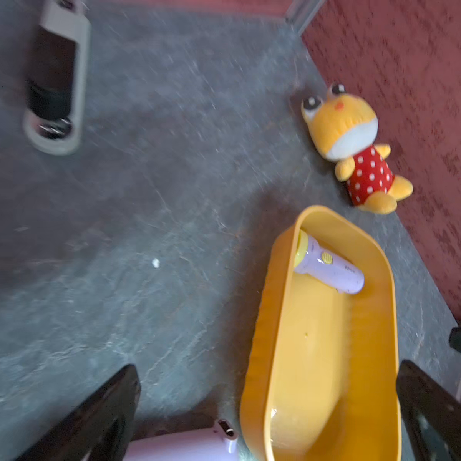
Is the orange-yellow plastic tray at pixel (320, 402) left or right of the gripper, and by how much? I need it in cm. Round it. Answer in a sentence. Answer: The lateral move that lines the hand up with the orange-yellow plastic tray at pixel (320, 402) is 6cm to the right.
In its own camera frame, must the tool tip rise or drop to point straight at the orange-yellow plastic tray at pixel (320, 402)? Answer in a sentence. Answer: Aiming the end effector at the orange-yellow plastic tray at pixel (320, 402) requires, in the camera image, a move down.
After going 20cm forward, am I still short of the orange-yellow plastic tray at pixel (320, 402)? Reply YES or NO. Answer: NO
